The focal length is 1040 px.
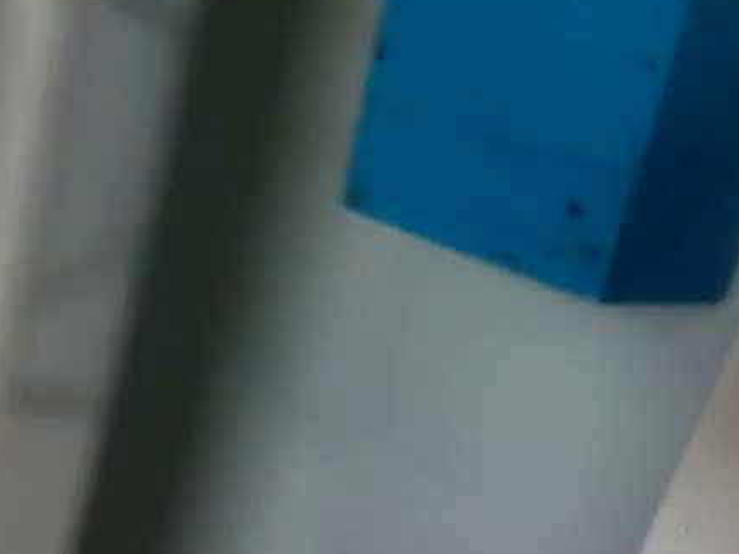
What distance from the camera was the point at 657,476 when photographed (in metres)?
0.216

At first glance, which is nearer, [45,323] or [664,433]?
[45,323]

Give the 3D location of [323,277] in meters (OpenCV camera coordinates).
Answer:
(-0.012, 0.000, 0.267)

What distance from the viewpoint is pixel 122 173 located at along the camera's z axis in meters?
0.173

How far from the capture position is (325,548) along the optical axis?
0.271 meters

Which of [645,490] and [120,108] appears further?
[645,490]

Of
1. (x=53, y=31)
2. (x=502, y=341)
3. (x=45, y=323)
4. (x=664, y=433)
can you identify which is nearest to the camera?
(x=53, y=31)

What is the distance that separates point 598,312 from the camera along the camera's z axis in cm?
22.7

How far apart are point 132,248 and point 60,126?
2.6 cm

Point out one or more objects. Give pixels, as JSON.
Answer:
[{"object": "blue block", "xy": [565, 91]}]

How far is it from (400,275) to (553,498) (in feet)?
0.210

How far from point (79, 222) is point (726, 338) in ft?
0.406

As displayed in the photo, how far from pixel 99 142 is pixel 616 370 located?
11.8cm

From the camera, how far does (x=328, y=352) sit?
266 millimetres

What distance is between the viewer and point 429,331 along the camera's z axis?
0.252 metres

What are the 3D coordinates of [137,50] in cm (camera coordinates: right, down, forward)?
(-3.6, -3.5, 16.8)

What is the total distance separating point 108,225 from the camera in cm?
17.5

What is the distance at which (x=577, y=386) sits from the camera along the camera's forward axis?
23.0cm
